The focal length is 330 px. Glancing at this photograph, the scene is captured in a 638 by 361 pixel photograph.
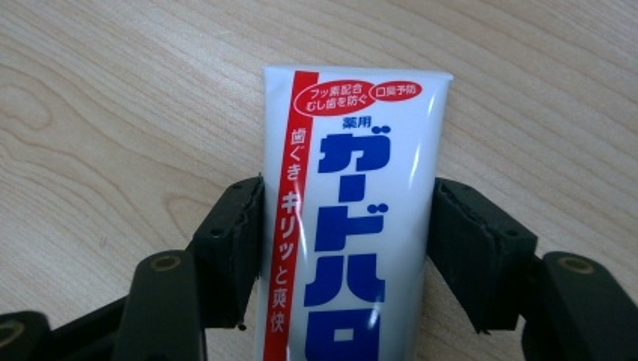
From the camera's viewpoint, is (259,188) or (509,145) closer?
(259,188)

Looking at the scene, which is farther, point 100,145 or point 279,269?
point 100,145

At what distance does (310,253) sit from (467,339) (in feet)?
0.207

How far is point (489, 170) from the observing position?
111 mm

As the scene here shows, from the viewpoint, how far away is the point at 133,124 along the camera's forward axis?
11.7 centimetres

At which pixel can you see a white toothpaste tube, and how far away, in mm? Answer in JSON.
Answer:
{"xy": [349, 218], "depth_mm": 89}

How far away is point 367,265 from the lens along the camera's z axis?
0.080 meters

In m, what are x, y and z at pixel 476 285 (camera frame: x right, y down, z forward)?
(0.034, 0.023, 0.071)

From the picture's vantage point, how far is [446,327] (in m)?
0.107

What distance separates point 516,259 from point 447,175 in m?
0.051

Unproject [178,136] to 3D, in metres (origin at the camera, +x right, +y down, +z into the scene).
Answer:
(-0.050, -0.016, 0.116)

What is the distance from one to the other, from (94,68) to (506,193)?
0.154 metres

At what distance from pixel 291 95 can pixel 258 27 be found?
0.040 meters

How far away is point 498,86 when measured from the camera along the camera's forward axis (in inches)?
4.48

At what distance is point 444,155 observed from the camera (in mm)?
112

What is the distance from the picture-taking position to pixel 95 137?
4.62 inches

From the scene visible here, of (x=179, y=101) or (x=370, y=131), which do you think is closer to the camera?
(x=370, y=131)

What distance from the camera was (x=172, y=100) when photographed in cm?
11.8
